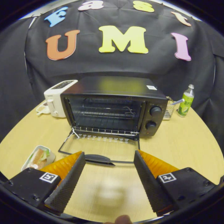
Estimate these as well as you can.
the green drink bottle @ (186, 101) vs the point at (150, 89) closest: point at (150, 89)
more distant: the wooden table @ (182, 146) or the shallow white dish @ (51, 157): wooden table
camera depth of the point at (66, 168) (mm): 88
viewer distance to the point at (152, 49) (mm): 549
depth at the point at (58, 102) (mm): 411
